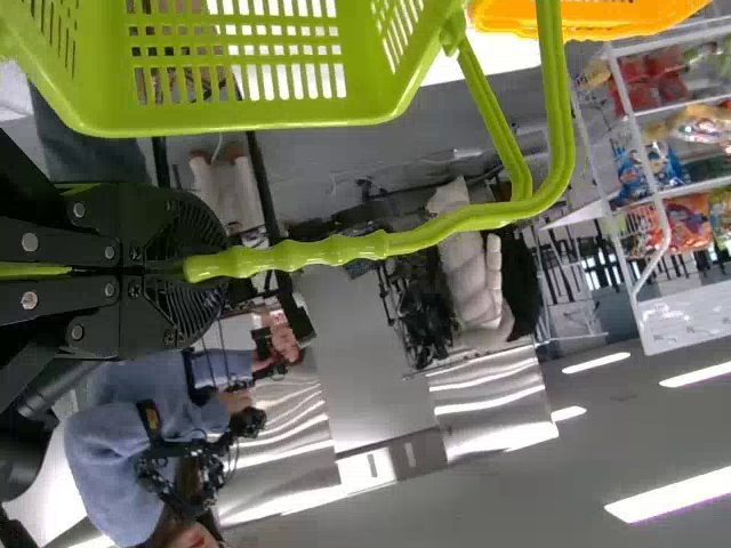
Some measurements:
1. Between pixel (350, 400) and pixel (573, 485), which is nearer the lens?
Pixel (573, 485)
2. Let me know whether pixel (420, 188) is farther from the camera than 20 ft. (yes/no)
No
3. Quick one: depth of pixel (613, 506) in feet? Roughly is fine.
10 ft
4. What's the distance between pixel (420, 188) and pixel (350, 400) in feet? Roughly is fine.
7 ft
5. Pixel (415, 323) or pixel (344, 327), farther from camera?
Pixel (344, 327)
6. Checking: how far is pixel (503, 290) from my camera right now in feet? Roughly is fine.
11 ft
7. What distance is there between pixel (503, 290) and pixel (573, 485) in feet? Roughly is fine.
6 ft
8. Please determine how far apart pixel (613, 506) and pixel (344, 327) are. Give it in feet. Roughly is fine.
9 ft
